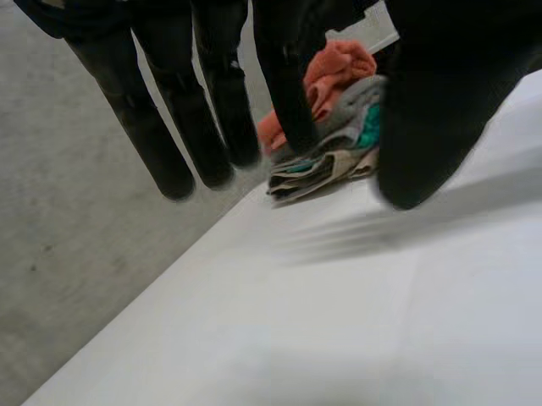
How far from the camera would you say the point at <256, 189> is? Use cm. Answer: 91.0
What is the direct line distance between the point at <58, 211> and the point at <120, 362>? Use cm. Answer: 30.6
How far is the point at <395, 363> located from the point at <256, 189>? Use cm. Answer: 72.9
What's the camera depth reading for the point at <113, 254>? Use cm. Answer: 62.8
